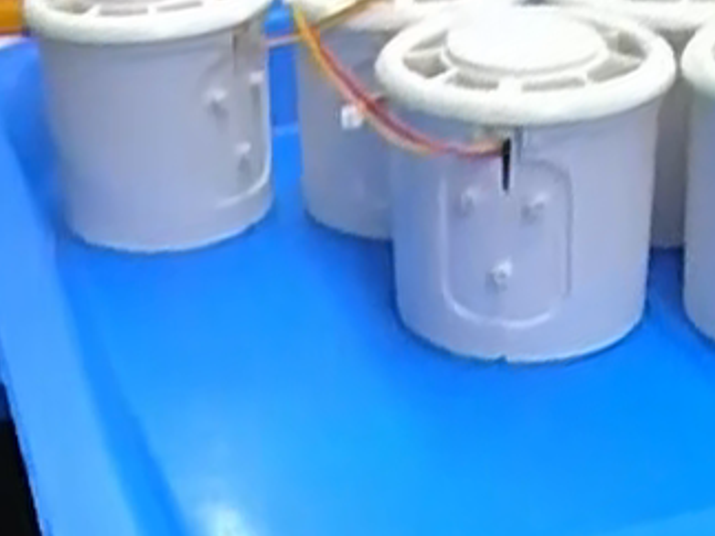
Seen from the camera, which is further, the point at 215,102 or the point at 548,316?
the point at 215,102

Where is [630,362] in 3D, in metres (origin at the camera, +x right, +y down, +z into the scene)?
(0.055, 0.019, 0.327)

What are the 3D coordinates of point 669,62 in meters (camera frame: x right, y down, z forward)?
(0.061, -0.040, 0.318)

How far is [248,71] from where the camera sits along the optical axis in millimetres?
374

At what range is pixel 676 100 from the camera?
1.037 ft

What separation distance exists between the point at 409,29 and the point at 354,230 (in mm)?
60

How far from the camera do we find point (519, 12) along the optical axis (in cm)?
35.5

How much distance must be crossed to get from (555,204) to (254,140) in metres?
0.095

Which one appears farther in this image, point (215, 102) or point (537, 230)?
point (215, 102)

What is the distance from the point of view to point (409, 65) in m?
0.326

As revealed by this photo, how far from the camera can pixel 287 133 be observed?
44.0 centimetres

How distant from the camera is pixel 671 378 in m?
0.325

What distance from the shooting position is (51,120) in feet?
1.233

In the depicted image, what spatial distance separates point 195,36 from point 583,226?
4.09 inches

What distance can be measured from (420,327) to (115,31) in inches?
3.85

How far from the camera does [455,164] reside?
0.308 metres

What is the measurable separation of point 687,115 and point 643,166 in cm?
1.3

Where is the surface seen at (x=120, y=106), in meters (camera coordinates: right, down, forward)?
(-0.054, -0.036, 0.361)

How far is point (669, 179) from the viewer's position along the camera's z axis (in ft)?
1.079

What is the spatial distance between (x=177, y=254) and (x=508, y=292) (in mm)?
91
